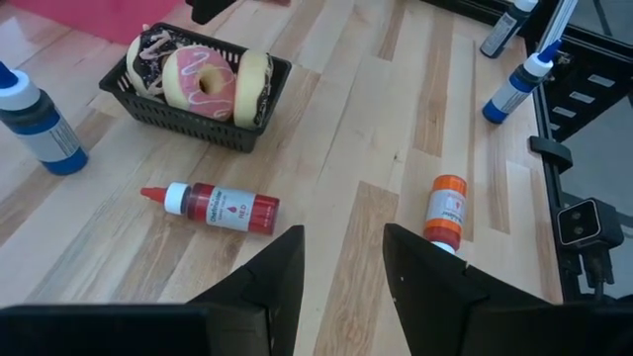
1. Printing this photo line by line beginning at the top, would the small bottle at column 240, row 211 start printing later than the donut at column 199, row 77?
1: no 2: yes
2
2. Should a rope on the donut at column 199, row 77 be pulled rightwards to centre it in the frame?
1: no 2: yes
2
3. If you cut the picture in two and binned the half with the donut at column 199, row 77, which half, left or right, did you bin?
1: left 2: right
1
